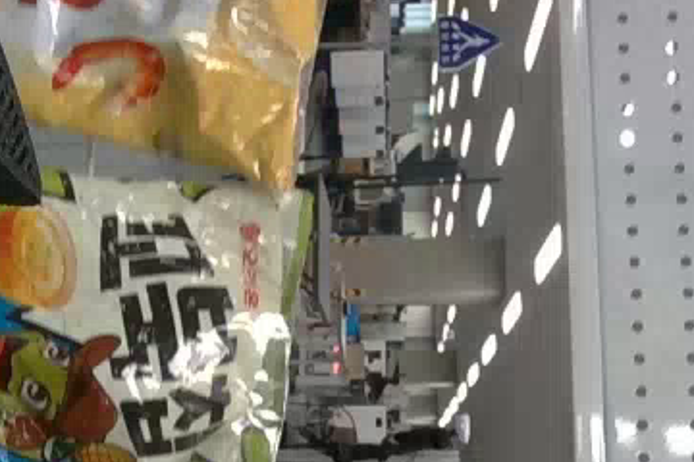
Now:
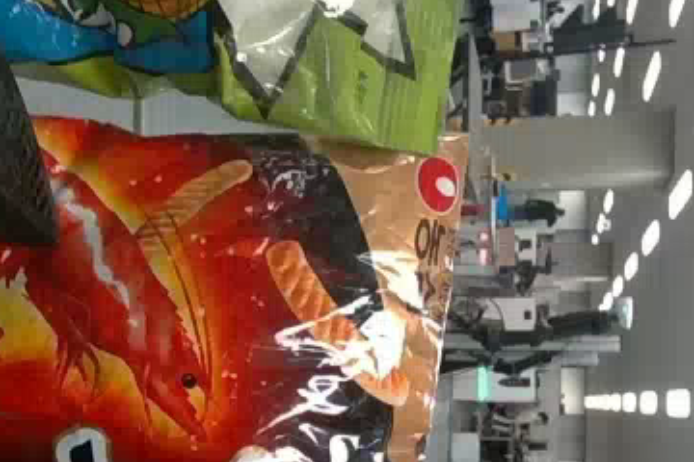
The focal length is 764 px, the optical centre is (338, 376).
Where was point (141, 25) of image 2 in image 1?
out of view
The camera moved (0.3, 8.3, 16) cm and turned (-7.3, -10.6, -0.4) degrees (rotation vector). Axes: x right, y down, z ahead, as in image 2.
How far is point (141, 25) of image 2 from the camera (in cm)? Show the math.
Match in image 1: out of view, so can't triangulate
Depth by eye ≈ 18.0 cm
